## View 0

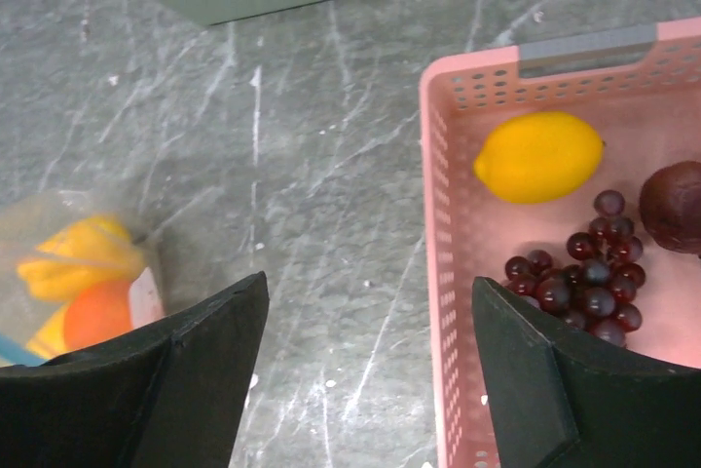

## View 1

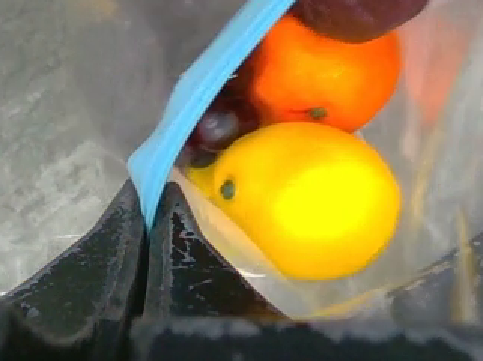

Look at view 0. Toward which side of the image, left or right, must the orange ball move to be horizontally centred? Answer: right
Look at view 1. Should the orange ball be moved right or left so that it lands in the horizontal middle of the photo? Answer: left
